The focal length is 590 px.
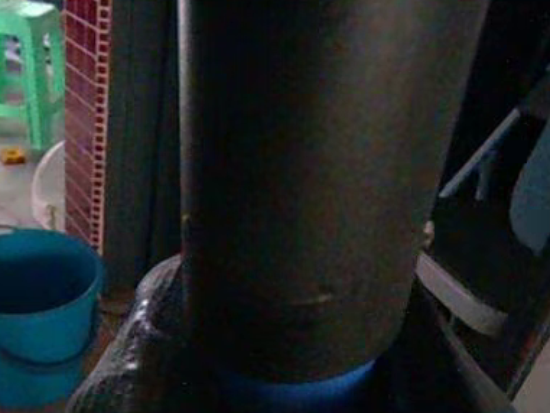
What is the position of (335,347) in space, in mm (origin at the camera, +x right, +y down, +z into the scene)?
(6, 15, 61)

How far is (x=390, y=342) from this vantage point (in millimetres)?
66

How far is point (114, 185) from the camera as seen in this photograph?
1.19 metres

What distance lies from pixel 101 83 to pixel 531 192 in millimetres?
800

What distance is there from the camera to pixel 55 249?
1098mm

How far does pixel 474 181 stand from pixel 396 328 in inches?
47.70

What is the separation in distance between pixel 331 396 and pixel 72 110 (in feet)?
4.06

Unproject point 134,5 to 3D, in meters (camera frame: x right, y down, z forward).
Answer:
(-0.244, -0.348, 1.024)

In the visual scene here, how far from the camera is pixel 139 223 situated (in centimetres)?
125.3

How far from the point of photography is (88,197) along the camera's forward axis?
47.93 inches

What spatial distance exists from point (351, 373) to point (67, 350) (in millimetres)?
1008

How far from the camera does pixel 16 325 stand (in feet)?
2.86

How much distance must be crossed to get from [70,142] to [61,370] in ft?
1.65

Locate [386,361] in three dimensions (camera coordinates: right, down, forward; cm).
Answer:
(1.3, 1.8, 6.7)

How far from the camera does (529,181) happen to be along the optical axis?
1077mm

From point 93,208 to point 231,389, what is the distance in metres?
1.21

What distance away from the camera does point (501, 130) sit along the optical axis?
1176mm

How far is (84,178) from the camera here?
1221 millimetres
